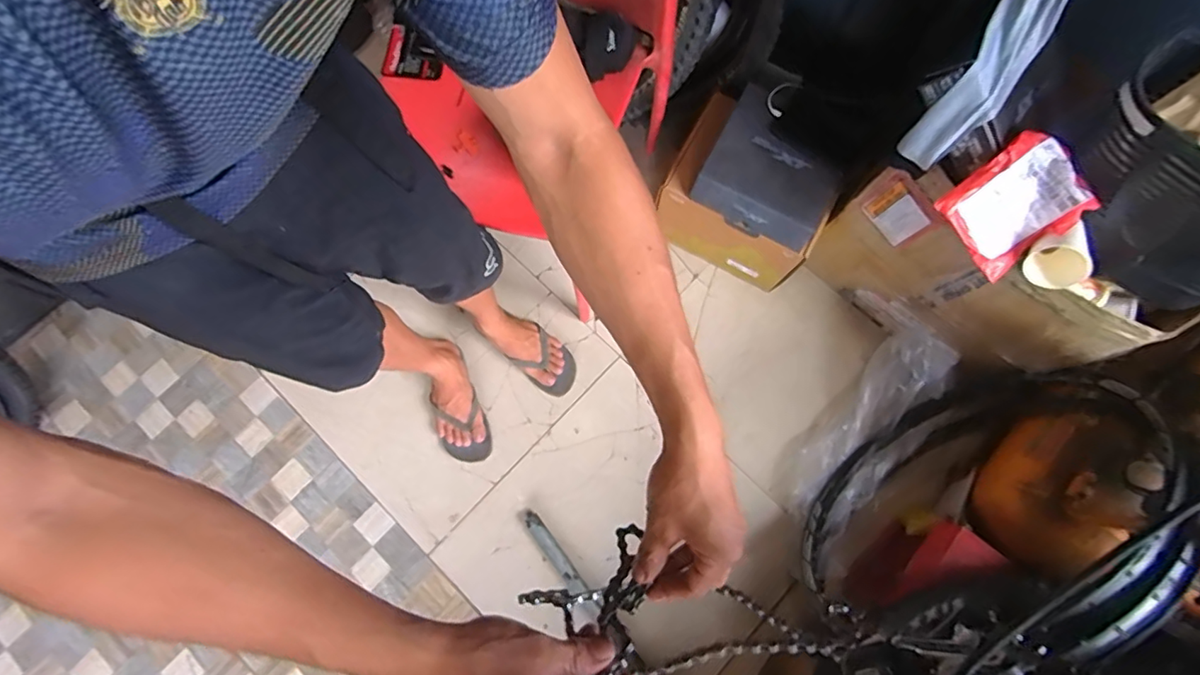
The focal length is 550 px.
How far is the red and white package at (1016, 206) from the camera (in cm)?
74.0
